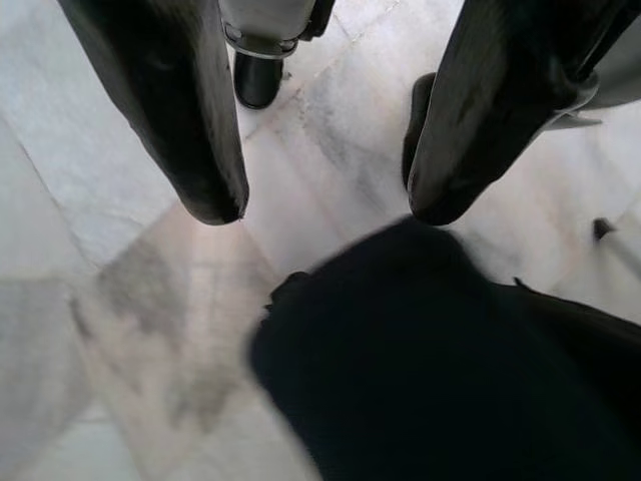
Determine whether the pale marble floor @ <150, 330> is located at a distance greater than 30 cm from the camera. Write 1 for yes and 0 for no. 1
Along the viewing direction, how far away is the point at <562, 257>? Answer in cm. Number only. 68.4
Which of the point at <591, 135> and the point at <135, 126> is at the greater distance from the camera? point at <591, 135>
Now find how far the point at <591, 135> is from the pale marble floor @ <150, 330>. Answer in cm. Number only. 78.8
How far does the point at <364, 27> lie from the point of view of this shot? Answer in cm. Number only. 60.6
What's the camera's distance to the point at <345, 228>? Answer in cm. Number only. 63.2
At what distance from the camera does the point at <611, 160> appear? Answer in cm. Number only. 67.8
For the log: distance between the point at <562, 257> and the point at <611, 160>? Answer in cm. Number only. 18.4
